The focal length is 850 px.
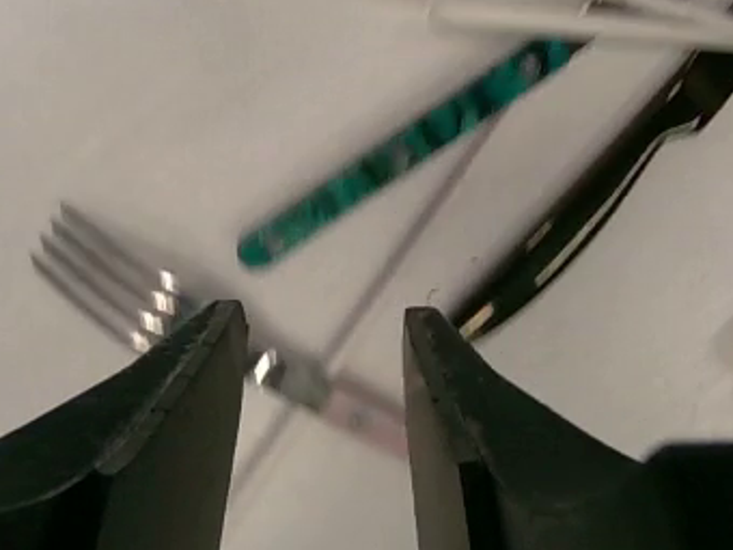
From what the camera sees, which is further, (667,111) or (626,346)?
(626,346)

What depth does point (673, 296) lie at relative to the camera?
0.283 m

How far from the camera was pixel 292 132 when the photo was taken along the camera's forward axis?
251 mm

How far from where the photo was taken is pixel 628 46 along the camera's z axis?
25.7 centimetres

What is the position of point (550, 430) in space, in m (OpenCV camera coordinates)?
(0.019, 0.016, 0.090)

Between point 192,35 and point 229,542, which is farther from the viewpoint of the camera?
point 229,542

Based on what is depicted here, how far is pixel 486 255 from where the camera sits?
0.270 metres

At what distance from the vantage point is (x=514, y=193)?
26.5 centimetres

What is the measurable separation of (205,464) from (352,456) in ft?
0.559

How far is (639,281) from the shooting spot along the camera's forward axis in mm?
280

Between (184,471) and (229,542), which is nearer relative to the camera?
(184,471)

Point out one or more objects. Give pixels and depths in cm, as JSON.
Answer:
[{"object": "silver fork", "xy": [115, 283], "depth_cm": 25.6}, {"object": "teal-handled knife", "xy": [406, 154], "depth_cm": 25.0}]

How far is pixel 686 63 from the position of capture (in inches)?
10.23

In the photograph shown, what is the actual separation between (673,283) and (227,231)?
148mm

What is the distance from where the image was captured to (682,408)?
296mm

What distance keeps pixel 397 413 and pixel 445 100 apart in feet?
0.336

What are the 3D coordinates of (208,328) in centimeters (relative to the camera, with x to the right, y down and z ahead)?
(-2.4, 0.8, 12.7)

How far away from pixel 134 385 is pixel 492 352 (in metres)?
0.191
